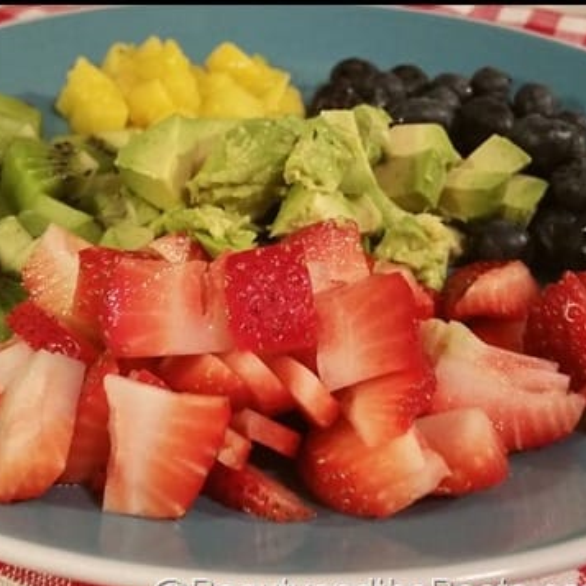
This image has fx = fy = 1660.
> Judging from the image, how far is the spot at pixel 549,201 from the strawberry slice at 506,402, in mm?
95
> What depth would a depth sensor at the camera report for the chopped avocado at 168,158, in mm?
399
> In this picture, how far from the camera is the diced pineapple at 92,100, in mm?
454
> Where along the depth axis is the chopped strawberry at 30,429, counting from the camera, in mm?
323
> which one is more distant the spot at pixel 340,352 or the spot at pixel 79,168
spot at pixel 79,168
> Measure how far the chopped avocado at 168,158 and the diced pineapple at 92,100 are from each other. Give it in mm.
63
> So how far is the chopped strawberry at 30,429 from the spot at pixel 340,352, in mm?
63
